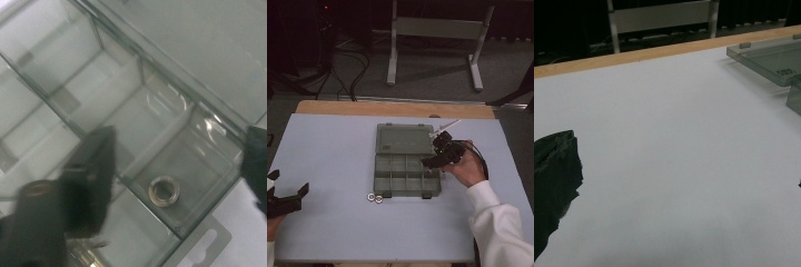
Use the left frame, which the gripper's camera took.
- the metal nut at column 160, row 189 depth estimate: 6.8 in
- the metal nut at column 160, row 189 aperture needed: 0.8 in
